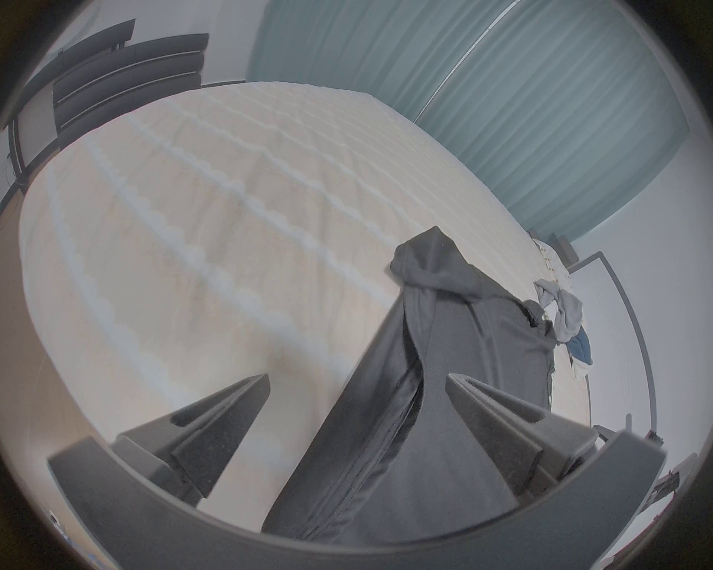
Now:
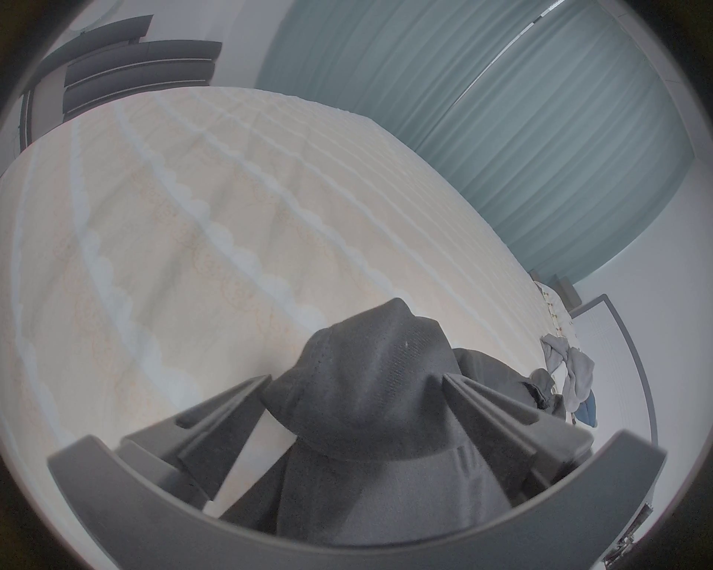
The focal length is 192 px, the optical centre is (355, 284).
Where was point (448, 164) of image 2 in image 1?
[446, 131]
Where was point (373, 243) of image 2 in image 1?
[409, 205]
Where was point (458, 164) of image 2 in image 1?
[455, 131]
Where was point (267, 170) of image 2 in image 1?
[337, 159]
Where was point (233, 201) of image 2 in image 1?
[332, 181]
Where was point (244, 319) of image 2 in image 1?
[366, 240]
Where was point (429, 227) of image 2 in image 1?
[438, 193]
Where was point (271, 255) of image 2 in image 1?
[365, 211]
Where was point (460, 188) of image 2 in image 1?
[459, 154]
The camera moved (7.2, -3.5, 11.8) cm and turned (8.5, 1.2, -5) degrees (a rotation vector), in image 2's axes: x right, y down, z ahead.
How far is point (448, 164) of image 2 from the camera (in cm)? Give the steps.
Same point in image 1: (446, 131)
Lens distortion: too large to triangulate
Depth ~ 108.6 cm
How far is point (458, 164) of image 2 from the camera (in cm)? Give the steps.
Same point in image 1: (455, 131)
Lens distortion: too large to triangulate
Depth ~ 105.8 cm
